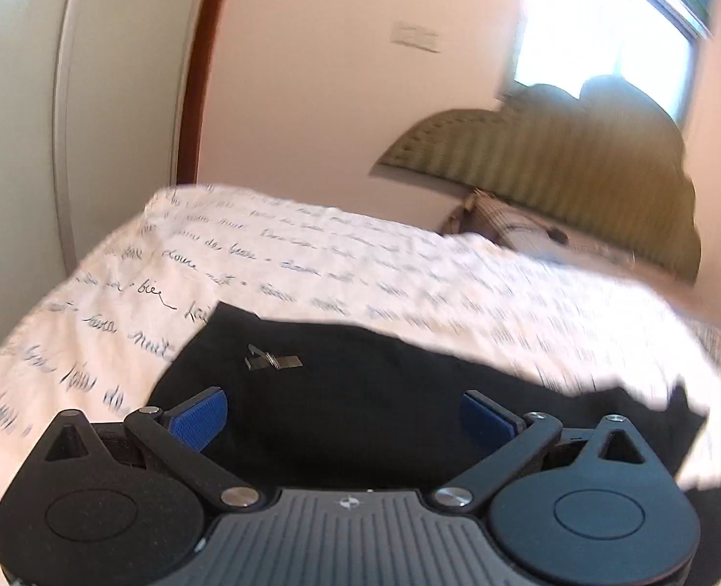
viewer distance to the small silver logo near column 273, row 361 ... 29 centimeters.
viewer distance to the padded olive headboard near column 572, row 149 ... 126 centimeters.
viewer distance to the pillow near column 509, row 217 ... 117 centimeters.
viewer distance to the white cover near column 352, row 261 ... 50 centimeters.
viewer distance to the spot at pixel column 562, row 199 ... 138 centimeters.
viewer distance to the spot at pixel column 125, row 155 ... 82 centimeters.
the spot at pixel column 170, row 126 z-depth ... 108 centimeters.
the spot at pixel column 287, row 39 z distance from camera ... 110 centimeters.
